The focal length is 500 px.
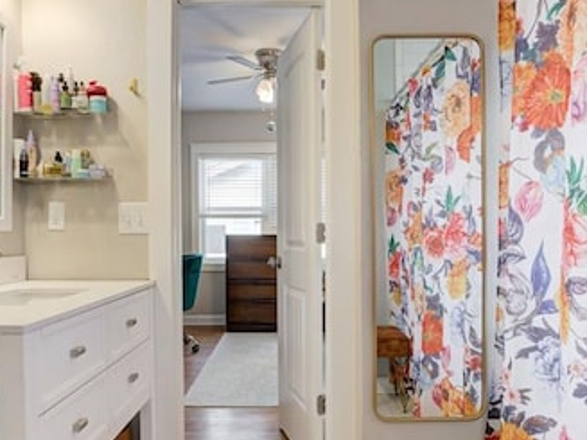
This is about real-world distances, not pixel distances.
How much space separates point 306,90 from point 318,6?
354mm

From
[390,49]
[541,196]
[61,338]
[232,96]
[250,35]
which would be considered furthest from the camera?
[232,96]

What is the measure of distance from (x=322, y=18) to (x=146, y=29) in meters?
0.74

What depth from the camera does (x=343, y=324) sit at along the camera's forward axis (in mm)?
1994

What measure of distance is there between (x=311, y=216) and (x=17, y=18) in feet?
4.79

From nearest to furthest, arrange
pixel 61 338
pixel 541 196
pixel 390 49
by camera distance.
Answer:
pixel 61 338
pixel 541 196
pixel 390 49

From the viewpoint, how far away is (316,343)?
219 centimetres

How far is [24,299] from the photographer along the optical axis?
154cm

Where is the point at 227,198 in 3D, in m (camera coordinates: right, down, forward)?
(-0.76, -0.24, 5.68)

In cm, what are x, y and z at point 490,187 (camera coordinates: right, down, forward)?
(68, -11, 176)

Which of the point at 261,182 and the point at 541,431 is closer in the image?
the point at 541,431

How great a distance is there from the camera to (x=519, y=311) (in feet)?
5.02

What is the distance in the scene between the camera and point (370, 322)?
179 cm

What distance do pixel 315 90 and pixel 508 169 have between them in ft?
3.09

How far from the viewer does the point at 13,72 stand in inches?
77.9

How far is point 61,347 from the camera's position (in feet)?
3.94

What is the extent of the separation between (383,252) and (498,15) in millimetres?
900

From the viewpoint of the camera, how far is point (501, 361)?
170 cm

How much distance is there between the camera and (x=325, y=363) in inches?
82.5

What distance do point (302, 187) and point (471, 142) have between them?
84cm

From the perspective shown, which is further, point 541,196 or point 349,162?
point 349,162

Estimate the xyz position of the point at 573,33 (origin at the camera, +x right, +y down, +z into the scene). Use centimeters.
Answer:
(68, -45, 126)

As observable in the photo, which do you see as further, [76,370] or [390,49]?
[390,49]
